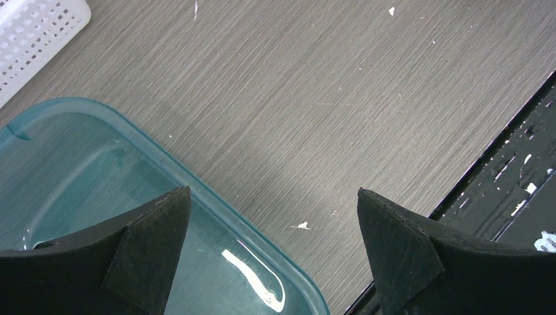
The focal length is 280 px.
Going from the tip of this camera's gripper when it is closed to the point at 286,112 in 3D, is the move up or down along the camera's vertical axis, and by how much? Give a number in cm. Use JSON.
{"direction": "up", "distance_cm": 7.3}

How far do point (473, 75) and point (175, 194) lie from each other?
36.4cm

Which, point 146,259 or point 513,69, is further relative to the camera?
point 513,69

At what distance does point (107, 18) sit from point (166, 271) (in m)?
0.362

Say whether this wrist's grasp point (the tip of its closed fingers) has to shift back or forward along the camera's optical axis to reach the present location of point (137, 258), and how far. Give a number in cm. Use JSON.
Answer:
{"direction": "back", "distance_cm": 5.6}

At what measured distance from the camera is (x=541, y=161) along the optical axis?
12.63 inches

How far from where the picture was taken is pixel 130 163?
1.097 ft

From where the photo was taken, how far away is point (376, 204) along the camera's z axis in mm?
121

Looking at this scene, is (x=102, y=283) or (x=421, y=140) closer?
(x=102, y=283)

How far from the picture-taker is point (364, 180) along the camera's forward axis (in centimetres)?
32.6

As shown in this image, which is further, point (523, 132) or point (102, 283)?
point (523, 132)

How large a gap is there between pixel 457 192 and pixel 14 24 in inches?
19.63

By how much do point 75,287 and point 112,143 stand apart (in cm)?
31.4

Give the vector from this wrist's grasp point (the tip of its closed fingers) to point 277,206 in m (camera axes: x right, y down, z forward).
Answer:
(0.002, 0.036, 0.177)

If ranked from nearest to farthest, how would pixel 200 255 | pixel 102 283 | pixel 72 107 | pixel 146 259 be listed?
1. pixel 102 283
2. pixel 146 259
3. pixel 72 107
4. pixel 200 255

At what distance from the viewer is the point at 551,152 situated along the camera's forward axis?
0.321 metres

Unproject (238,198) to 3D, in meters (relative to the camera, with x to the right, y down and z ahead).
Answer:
(-0.045, 0.045, 0.328)

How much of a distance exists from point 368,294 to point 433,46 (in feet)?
0.984

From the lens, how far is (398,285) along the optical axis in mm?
99

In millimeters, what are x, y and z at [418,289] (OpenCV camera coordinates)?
(43, 39, 85)

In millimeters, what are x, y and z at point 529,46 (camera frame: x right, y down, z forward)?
(299, -134, 334)

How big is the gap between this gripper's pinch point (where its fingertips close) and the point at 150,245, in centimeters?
6.6

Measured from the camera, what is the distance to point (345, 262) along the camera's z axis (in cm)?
31.9

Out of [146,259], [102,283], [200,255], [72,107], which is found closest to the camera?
[102,283]

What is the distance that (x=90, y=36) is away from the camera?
0.349 meters

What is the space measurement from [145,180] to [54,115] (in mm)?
111

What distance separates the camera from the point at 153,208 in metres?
0.109
